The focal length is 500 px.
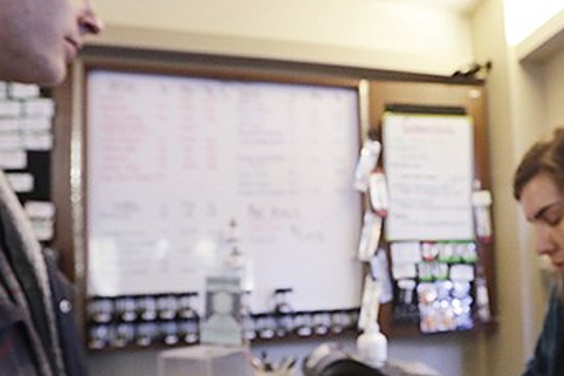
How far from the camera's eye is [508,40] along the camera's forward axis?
6.31 feet

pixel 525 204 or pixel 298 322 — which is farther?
pixel 298 322

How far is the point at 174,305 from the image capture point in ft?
6.21

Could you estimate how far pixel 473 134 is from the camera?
202 cm

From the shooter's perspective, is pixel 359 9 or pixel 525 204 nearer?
pixel 525 204

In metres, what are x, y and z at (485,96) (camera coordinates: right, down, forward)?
(0.86, -0.39, 2.07)

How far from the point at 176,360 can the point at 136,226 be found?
1.71ft

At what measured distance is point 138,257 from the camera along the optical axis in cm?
193

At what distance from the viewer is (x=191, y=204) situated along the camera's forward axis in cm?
198

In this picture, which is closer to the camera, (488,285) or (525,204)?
(525,204)

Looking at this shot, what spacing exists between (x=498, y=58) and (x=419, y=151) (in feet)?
1.64

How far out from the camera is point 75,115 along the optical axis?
1974mm

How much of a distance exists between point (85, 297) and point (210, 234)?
1.49 feet

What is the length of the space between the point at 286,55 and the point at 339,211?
63 cm

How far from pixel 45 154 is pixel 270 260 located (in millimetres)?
815

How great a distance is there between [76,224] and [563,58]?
1.85 meters

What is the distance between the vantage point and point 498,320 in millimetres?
1857

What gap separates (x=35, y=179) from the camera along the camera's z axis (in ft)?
6.34

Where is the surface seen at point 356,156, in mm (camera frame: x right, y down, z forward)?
(305, -122, 2027)

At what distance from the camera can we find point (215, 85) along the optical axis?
206 centimetres

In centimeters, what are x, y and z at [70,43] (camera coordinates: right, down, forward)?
(-31, -21, 91)
